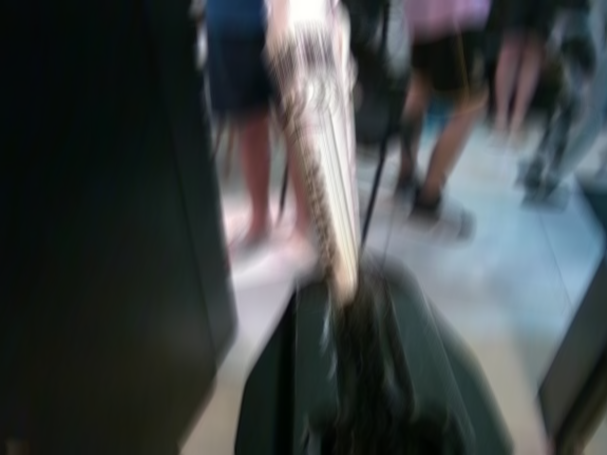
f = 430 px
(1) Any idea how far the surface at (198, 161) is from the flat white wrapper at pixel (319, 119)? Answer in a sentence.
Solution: Measured point to point, the surface at (198, 161) and the flat white wrapper at pixel (319, 119) are 31in apart.
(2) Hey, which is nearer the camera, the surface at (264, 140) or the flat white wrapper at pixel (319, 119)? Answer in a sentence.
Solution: Between the surface at (264, 140) and the flat white wrapper at pixel (319, 119), the one that comes first in depth is the flat white wrapper at pixel (319, 119).
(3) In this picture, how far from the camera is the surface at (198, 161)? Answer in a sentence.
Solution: From the viewpoint of this photo, the surface at (198, 161) is 33in away.
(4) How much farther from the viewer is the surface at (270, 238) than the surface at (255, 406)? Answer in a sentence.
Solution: Along the viewing axis, the surface at (270, 238) lies beyond the surface at (255, 406) by 57in.
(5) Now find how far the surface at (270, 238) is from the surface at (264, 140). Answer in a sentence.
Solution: Going straight from the surface at (264, 140) to the surface at (270, 238) covers 15in.
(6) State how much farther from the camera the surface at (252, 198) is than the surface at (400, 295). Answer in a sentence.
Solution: Compared with the surface at (400, 295), the surface at (252, 198) is farther from the lens by 53in.
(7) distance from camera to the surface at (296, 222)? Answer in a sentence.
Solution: In camera coordinates, the surface at (296, 222) has a depth of 59in.
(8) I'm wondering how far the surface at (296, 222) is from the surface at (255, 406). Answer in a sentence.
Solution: In the real scene, the surface at (255, 406) and the surface at (296, 222) are separated by 56in, point to point.
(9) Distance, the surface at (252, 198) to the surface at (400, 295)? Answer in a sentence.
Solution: In the real scene, the surface at (252, 198) and the surface at (400, 295) are separated by 54in, point to point.
